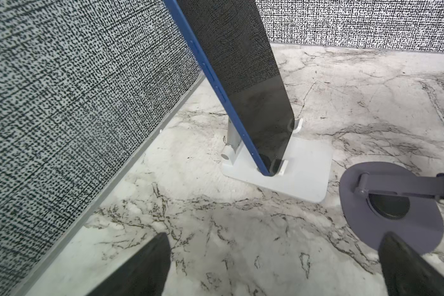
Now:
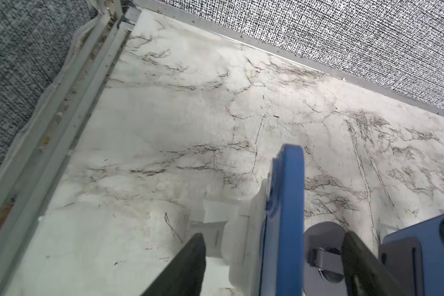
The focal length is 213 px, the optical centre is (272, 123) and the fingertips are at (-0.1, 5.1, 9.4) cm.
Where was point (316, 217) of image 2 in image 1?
[368, 156]
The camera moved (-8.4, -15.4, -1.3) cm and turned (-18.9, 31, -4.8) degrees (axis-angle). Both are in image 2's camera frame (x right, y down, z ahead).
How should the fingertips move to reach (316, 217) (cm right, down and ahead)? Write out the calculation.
In image 1: (368, 156)
Lens distortion: small
Without the rotation = (368, 156) rotated by (18.9, -31, 4.8) degrees = (246, 86)
Shift in y = 86 - 217 = -131 px
Pixels from centre = 86 - 123 = -37 px
Depth = (focal length · move down - pixels from centre · move ahead) / shift = (213 · (-15.4) - (-37) · (-1.3)) / (-131) = (-3280.2 - 48.1) / (-131) = -3328.3 / (-131) = 25.4 cm
Right of the camera ≈ 5.3 cm
Down from the camera ≈ 10.4 cm
From the fingertips = (right, down, depth) - fingertips = (5.3, 10.4, 25.4) - (-0.1, 5.1, 9.4) = (5.4, 5.3, 16.0) cm
Would the fingertips close on that exact spot? no
